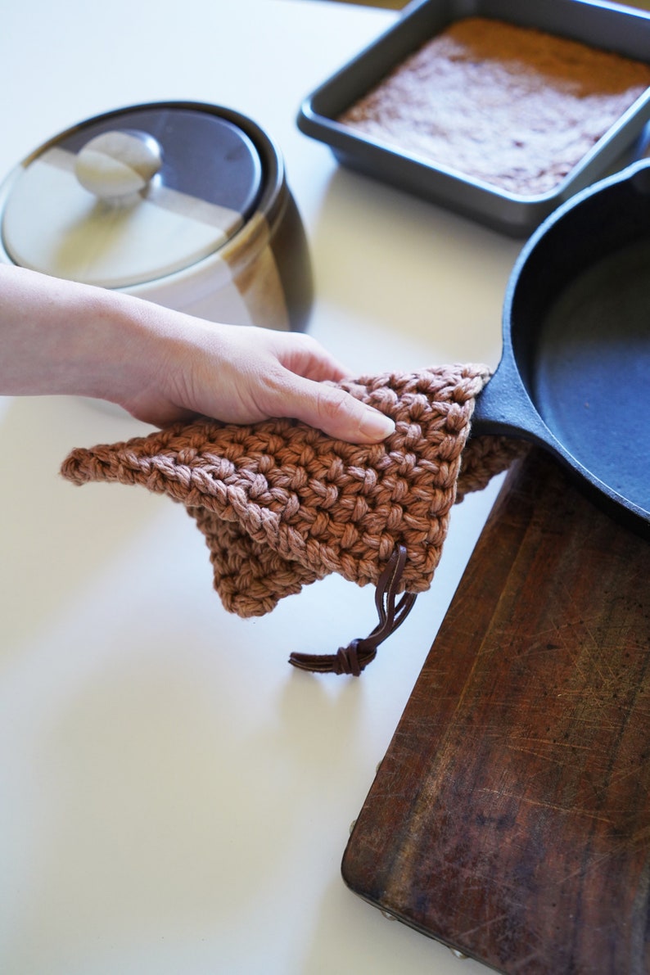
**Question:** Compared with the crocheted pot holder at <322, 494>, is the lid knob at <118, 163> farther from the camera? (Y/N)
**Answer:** Y

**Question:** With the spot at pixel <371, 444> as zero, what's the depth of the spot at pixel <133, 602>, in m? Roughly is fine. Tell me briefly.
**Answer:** Roughly 0.09 m farther from the camera.

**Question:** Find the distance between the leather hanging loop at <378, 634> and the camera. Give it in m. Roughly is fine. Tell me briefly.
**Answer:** 0.52 m, roughly.

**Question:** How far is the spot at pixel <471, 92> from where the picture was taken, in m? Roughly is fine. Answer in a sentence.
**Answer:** I'd estimate 0.79 m.

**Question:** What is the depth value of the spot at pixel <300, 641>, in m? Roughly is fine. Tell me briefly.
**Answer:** 0.59 m from the camera.

